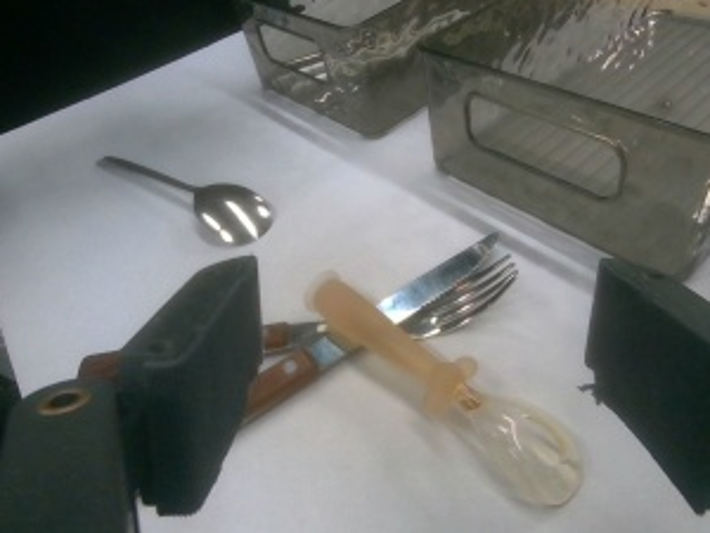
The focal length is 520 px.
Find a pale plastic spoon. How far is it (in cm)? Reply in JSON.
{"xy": [526, 448], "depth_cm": 18.4}
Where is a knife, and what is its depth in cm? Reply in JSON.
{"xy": [297, 370], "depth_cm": 21.2}
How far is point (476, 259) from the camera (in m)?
0.24
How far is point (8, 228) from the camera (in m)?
0.34
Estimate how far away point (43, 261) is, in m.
0.31
